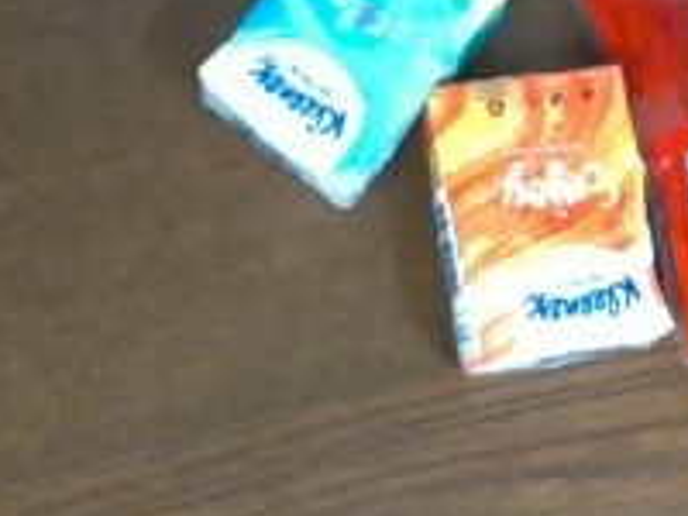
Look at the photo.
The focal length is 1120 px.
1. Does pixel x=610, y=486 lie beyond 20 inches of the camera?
no
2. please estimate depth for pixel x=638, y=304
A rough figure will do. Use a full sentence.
Relative to the camera, pixel x=638, y=304 sits at a depth of 11 inches.
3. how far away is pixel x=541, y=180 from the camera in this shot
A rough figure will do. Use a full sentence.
Pixel x=541, y=180 appears at a camera distance of 11 inches.
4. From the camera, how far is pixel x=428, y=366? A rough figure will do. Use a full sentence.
Looking through the camera, pixel x=428, y=366 is about 12 inches away.
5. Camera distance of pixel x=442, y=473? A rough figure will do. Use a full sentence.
In camera coordinates, pixel x=442, y=473 has a depth of 12 inches.
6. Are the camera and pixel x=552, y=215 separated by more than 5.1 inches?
yes
